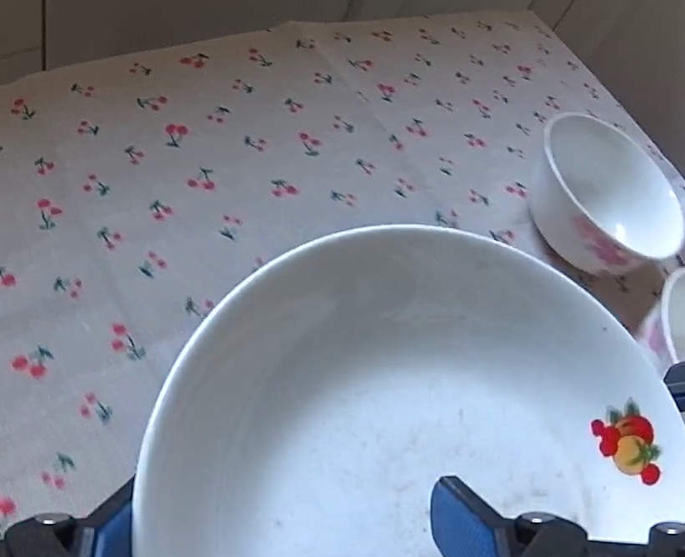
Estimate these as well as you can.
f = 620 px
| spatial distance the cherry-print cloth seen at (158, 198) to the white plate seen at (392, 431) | 18.9 cm |
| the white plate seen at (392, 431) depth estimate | 16.9 cm |
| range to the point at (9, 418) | 22.1 cm |
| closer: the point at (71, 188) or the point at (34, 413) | the point at (34, 413) |
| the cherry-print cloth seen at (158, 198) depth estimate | 30.1 cm |
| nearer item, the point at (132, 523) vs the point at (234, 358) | the point at (132, 523) |
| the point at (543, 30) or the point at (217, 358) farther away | the point at (543, 30) |
